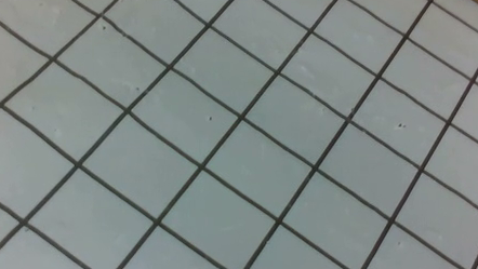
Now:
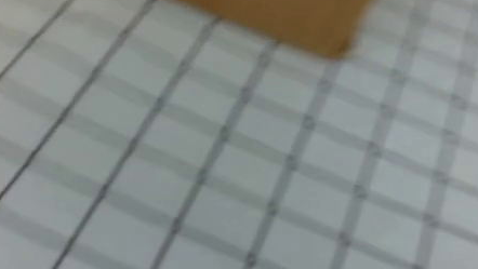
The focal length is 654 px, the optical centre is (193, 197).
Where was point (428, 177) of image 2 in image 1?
out of view
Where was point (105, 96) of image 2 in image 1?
[247, 14]
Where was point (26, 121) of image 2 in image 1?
[161, 27]
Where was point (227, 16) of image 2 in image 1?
out of view
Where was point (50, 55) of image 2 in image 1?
out of view
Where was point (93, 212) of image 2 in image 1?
[217, 141]
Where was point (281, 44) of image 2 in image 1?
out of view
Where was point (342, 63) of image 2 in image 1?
out of view
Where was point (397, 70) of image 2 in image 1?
out of view
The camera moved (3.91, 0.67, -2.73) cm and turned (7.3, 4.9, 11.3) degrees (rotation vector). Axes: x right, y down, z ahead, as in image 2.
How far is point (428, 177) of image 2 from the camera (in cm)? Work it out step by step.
In image 1: out of view, so can't triangulate
Estimated depth ≈ 44.3 cm
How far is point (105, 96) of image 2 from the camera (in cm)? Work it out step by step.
In image 1: (247, 14)
Lens distortion: small
Corrected for the turn = (247, 14) rotated by (-7.3, -4.9, -11.3) degrees = (163, 100)
Parallax in x = 163 − 105 = 58 px
Pixels from centre = 163 − 193 = -30 px
Depth = (focal length × move right − pixels from centre × move ahead) ÷ parallax = (654 × 3.91 − (-30) × (-2.73)) ÷ 58 = (2557.14 − 81.9) ÷ 58 = 2475.24 ÷ 58 = 42.7 cm
